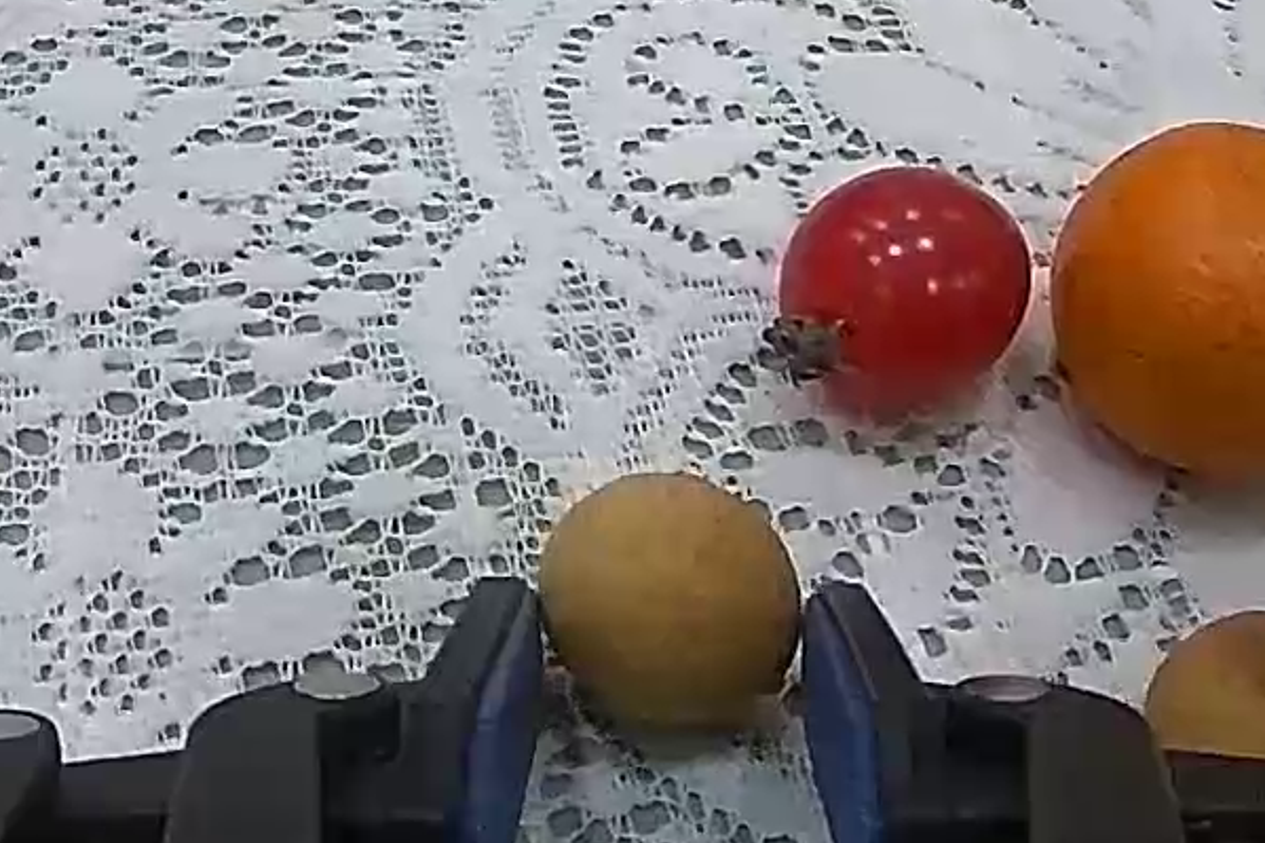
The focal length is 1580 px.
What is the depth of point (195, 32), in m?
0.233
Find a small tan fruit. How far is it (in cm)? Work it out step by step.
Pixel: (672, 603)
Opposite edges: (669, 472), (669, 738)
Apparent size = 738 - 472 = 266 px
Actual size ≈ 2.7 cm
Distance from the camera = focal length × actual size / apparent size = 1580 × 2.7 / 266 = 16.0 cm
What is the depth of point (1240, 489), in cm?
20.3
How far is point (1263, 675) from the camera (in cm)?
15.7
